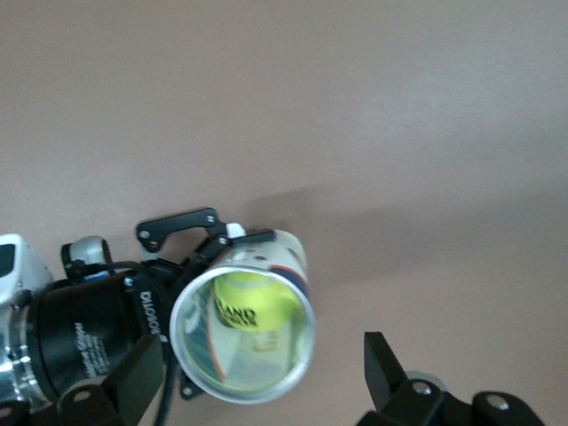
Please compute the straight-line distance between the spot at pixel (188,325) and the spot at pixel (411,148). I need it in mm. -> 286 mm.
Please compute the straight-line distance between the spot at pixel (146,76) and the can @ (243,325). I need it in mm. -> 290 mm.
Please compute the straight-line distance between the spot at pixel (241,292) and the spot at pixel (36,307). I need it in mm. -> 131 mm.
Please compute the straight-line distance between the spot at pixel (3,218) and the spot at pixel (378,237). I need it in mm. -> 433 mm.
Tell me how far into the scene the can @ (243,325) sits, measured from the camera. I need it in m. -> 0.232 m.
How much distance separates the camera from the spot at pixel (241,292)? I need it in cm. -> 22.6 cm.
